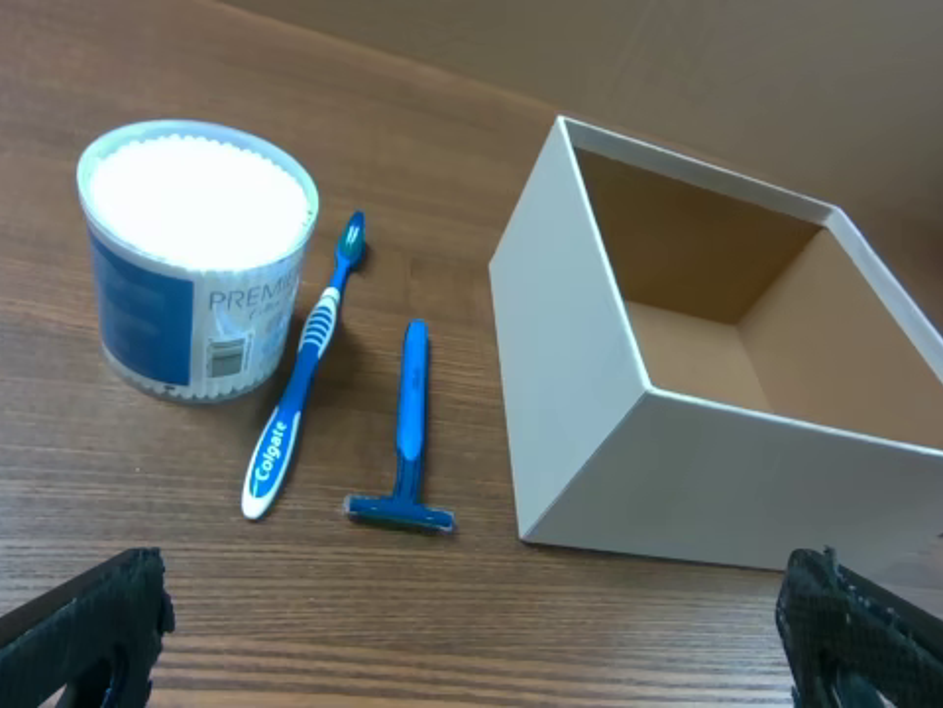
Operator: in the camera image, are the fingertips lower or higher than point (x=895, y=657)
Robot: Higher.
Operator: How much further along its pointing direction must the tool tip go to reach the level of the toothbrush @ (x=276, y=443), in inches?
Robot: Roughly 5.4 inches.
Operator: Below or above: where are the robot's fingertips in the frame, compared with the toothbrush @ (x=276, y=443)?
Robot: Below.
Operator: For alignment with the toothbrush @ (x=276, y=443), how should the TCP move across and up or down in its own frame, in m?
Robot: Left: 0.077 meters, down: 0.067 meters.
